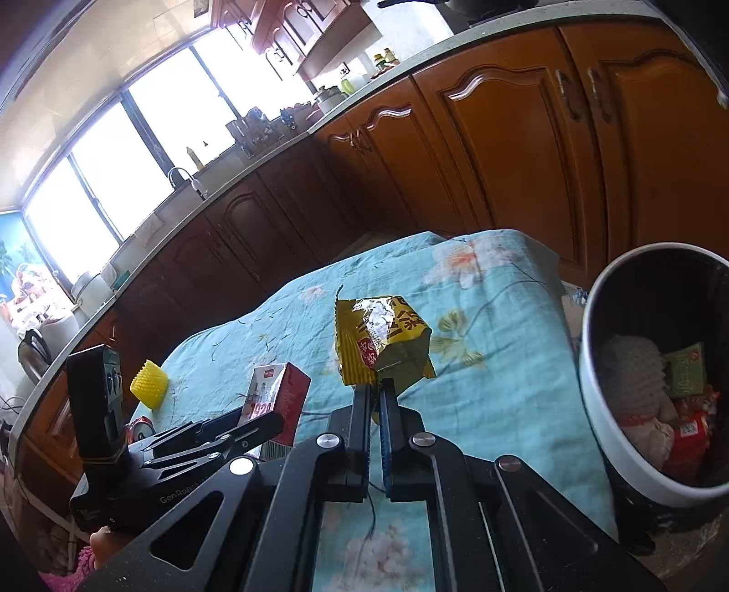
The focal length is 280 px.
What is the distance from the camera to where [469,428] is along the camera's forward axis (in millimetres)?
169

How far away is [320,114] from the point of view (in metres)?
1.42

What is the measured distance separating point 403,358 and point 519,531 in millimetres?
92

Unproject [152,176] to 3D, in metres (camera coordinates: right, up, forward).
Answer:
(-1.521, 0.969, 1.357)

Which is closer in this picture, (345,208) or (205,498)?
(205,498)

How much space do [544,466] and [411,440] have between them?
11.1cm

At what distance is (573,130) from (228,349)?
0.81 metres

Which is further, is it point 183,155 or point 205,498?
point 183,155

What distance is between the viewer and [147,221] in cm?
134.3

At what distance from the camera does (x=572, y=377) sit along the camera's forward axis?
0.15 m

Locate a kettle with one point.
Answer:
[32,359]

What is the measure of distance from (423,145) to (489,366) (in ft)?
2.73

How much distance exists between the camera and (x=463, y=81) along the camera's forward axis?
18.95 inches

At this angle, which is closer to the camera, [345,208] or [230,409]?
[230,409]

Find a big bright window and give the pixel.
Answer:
(136, 150)

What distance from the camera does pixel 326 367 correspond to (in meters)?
0.29

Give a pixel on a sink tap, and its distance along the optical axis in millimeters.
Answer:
(199, 186), 1385 millimeters

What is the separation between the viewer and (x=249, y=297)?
1448 millimetres

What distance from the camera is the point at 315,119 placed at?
1485 millimetres

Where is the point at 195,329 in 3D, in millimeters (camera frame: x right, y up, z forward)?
(-966, -84, 1351)
